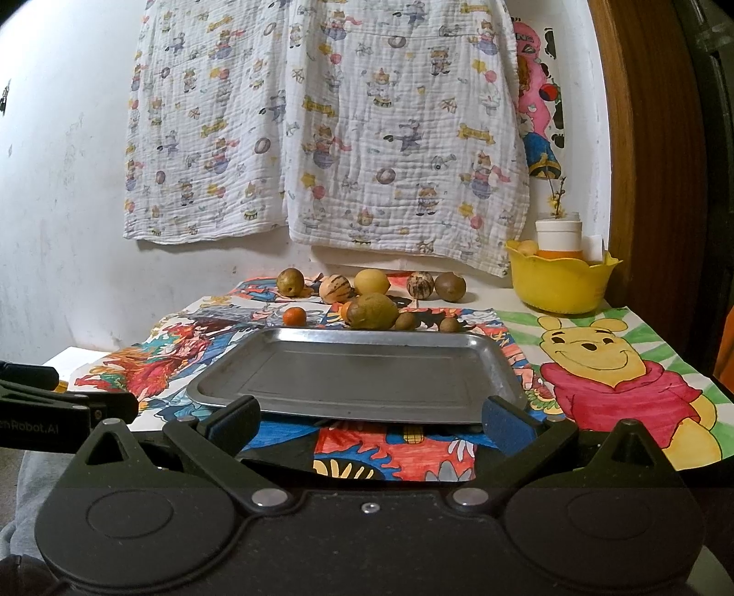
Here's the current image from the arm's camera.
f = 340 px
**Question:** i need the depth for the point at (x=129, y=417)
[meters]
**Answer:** approximately 0.152 m

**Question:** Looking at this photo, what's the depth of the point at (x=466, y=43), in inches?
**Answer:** approximately 19.3 in

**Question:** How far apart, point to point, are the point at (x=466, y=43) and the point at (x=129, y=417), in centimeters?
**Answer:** approximately 74.8 cm

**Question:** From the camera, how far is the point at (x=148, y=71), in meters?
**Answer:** approximately 0.589 m

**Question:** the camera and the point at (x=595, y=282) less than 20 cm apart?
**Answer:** nope

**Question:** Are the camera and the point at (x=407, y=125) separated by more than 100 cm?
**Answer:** nope

